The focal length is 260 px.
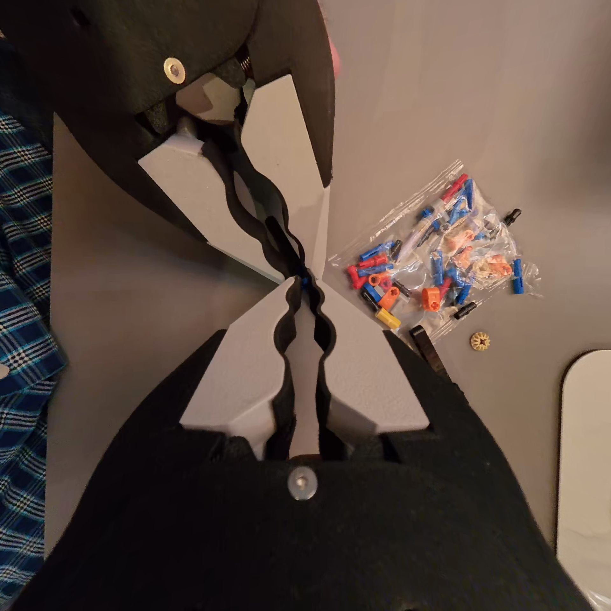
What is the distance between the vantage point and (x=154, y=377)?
0.552 feet

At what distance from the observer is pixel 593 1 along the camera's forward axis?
0.580 feet

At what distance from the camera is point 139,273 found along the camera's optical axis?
16.6cm

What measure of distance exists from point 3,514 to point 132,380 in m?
0.126

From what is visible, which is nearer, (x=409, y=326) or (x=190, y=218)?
(x=190, y=218)

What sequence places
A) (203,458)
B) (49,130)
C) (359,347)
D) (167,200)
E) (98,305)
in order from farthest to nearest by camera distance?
(49,130) → (98,305) → (167,200) → (359,347) → (203,458)

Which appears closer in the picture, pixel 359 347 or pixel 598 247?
pixel 359 347

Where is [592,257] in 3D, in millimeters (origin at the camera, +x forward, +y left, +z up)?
(182, -203, 34)

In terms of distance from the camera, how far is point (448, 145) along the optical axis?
174mm

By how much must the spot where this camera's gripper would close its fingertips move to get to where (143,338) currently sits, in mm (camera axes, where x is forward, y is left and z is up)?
(15, 106, -36)

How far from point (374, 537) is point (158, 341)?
6.54 inches

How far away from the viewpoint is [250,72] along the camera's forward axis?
0.284 ft

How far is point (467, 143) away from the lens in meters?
0.175

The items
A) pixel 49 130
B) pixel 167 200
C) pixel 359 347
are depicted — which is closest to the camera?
pixel 359 347

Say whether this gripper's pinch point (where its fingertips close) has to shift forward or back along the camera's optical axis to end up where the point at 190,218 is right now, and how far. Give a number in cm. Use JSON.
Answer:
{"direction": "back", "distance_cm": 3.8}

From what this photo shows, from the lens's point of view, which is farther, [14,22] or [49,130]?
[49,130]

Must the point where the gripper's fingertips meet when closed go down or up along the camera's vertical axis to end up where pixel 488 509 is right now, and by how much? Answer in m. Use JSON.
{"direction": "down", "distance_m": 0.054}

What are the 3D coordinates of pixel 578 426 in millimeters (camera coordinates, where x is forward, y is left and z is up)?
(182, -194, -86)

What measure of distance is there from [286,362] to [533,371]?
19.9cm

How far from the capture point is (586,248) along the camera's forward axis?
18.2 cm

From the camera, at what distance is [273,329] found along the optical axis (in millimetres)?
94

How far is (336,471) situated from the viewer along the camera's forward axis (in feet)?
0.167

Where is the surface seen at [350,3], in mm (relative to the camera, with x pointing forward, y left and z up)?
(168, -30, 199)

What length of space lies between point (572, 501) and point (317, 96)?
297mm

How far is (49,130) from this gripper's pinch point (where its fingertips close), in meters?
0.221

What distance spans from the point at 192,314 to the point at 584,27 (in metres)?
0.332

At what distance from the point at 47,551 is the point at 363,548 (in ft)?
0.812
